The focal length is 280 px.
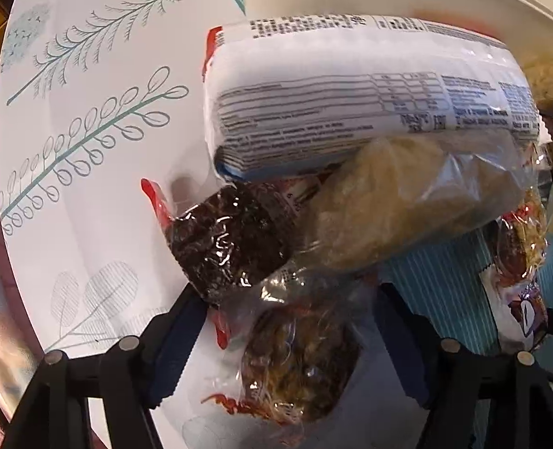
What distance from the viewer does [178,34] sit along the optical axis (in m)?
0.116

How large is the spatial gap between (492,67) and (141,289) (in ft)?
0.591

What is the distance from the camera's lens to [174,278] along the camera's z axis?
0.106 m

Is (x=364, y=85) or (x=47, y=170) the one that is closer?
(x=364, y=85)

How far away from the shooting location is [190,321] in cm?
9.5

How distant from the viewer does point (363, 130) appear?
0.081 meters

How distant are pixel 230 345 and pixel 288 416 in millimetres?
37

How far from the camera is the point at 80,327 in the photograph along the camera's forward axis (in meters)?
0.101

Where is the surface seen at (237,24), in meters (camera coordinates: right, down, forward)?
(-0.015, -0.074, 0.085)

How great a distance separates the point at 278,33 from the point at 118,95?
8.3 centimetres

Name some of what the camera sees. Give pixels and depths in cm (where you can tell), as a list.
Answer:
- big white biscuit pack (362,96): 8.1 cm
- pale fluffy bun (408,202)
- dark brown cake (229,239)
- clear-wrapped nut cluster snack (298,359)

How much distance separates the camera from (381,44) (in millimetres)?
81

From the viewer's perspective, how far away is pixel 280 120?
0.080m

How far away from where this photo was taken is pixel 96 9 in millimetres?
115

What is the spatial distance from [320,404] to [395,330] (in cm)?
4.1

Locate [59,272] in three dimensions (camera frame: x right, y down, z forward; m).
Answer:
(-0.102, 0.023, 0.103)

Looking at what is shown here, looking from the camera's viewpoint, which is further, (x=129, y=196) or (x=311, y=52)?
(x=129, y=196)
